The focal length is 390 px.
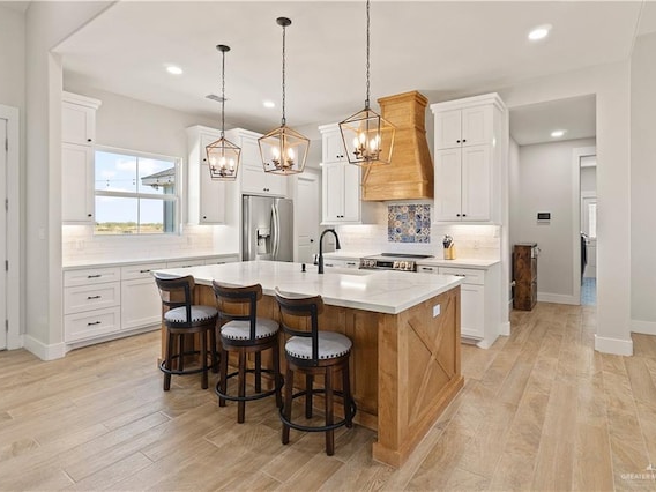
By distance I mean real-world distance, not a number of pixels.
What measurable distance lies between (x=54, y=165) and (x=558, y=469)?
186 inches

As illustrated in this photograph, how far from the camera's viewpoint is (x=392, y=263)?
4.76 meters

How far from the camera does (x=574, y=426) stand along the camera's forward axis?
8.41 ft

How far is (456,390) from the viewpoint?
3068mm

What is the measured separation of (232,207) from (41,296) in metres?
2.69

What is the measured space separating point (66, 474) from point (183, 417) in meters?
0.73

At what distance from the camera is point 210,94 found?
4.92 meters

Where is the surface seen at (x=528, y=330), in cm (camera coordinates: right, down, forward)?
(253, 107, 496)

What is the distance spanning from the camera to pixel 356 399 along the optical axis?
8.57 ft

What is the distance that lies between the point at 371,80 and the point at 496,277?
273cm

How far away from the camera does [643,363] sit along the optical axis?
3.76 metres

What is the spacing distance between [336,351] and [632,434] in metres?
1.94

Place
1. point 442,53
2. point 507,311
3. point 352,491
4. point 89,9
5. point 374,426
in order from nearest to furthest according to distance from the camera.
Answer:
point 352,491, point 374,426, point 89,9, point 442,53, point 507,311

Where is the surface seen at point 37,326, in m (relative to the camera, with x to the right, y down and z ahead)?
(-3.02, 0.83, 3.93)

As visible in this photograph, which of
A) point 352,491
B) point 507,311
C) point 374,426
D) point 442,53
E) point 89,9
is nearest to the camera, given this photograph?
point 352,491

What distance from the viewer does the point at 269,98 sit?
16.8ft

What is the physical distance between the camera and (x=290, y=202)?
6.52m

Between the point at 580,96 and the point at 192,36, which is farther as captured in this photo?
the point at 580,96

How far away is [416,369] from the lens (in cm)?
242

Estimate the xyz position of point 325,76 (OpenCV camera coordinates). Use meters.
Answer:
(-0.04, -1.91, 4.38)

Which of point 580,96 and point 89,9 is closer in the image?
point 89,9

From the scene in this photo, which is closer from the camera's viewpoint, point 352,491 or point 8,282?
point 352,491

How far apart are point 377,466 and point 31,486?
1777 mm
